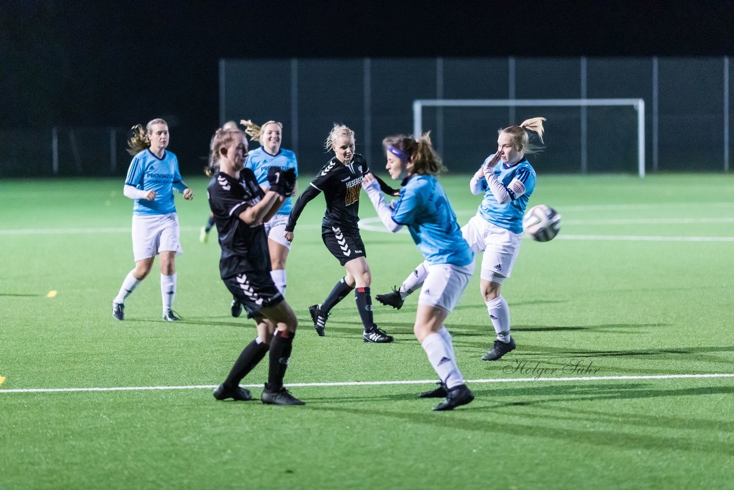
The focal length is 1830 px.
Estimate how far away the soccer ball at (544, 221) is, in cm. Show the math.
Endpoints: (522, 223), (560, 223)
Physical span ≈ 30.1 cm
Span in pixels = 560 - 522 = 38 px
Depth = focal length · physical span / span in pixels = 1830 · 30.1 / 38 = 1449.6 cm
